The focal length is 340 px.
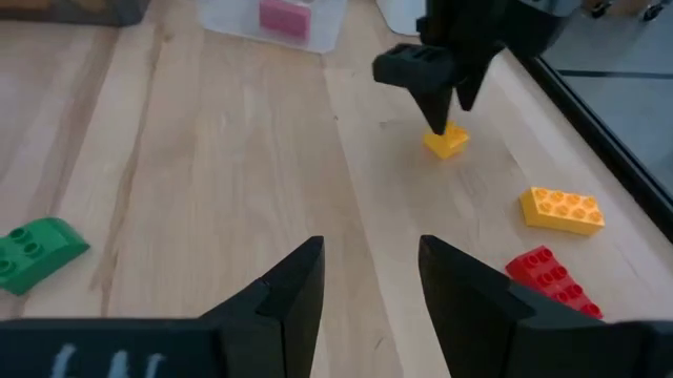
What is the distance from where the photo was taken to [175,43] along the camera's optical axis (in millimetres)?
379

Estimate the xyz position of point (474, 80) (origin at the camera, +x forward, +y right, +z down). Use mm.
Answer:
(329, 132, -108)

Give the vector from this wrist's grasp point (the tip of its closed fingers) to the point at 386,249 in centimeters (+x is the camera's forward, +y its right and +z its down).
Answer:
(15.4, 2.7, 2.6)

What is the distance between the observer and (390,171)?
312 millimetres

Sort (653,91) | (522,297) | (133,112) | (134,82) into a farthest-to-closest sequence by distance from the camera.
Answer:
(653,91) > (134,82) > (133,112) > (522,297)

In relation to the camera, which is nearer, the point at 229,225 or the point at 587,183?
the point at 229,225

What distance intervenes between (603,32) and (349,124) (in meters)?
3.124

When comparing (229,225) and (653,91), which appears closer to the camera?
(229,225)

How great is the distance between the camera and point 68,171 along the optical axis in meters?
0.261

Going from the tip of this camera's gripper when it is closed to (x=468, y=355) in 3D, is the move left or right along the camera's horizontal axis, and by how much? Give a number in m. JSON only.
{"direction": "right", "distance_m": 0.018}

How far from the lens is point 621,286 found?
275 millimetres

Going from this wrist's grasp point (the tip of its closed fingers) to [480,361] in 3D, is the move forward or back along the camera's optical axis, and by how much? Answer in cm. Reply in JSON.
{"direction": "back", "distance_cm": 4.0}

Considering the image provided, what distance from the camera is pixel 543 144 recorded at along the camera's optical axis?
0.372m

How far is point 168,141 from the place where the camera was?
0.294 m

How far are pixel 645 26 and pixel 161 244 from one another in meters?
3.782

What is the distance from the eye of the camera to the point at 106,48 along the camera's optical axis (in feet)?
1.167

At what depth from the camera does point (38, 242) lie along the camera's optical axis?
0.670ft

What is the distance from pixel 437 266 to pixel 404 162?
24.1 centimetres

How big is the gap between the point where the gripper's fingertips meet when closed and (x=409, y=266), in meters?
0.158

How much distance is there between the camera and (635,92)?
204.2cm

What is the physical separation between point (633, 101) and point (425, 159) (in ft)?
7.813

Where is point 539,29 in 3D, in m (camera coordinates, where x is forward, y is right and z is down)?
(0.230, 0.137, -0.110)

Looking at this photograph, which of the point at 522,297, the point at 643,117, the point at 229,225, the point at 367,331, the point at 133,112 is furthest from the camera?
the point at 643,117

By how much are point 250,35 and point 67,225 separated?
28.4 cm

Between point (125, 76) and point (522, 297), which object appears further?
point (125, 76)

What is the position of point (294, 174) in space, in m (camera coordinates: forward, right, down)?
(0.293, -0.037, -0.014)

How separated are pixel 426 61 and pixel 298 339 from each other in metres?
0.210
